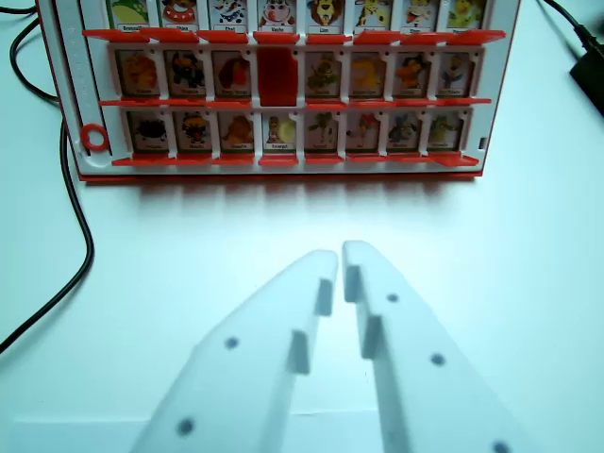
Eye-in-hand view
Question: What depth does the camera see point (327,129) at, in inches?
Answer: 9.7 inches

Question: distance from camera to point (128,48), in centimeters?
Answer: 21.1 centimeters

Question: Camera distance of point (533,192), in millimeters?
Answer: 268 millimeters

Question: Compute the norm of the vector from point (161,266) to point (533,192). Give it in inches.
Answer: 11.6 inches

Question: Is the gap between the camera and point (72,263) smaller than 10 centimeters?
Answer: Nope

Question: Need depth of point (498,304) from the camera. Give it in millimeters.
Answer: 229 millimeters

